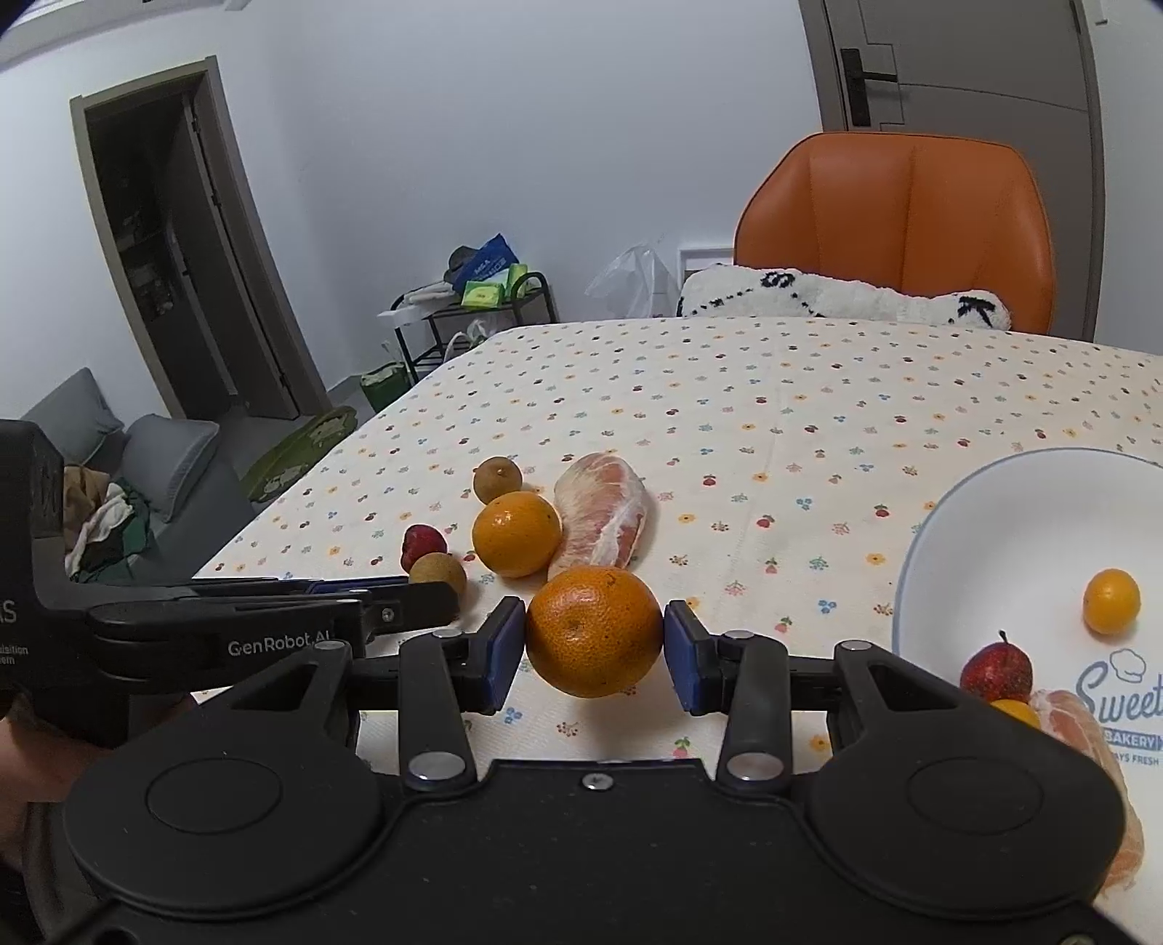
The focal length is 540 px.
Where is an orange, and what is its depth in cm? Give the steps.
Pixel: (595, 621)
Endpoints: (594, 565), (594, 697)
Size in the image = 697 − 565 = 132 px
Actual size ≈ 3.4 cm
Depth = focal length × actual size ÷ size in the image = 540 × 3.4 ÷ 132 = 13.9 cm
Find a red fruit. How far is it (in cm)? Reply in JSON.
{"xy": [421, 539], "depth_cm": 24.6}
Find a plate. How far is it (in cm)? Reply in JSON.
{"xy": [1007, 552], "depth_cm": 16.3}
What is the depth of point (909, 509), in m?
0.220
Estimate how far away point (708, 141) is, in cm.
135.9
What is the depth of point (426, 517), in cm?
29.8
